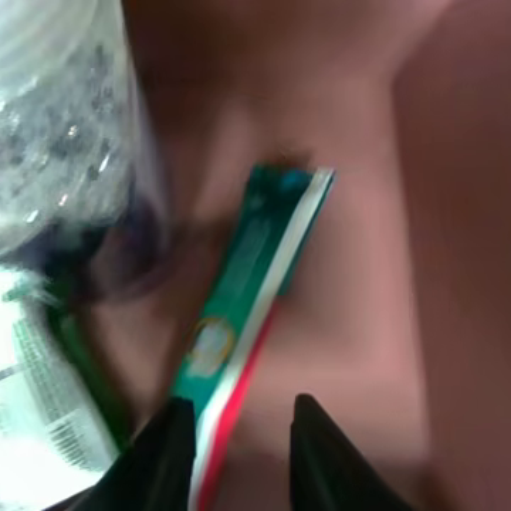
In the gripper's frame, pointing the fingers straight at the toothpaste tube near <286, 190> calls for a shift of 0.019 metres right and 0.025 metres up.
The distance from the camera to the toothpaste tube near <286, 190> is 0.152 metres.
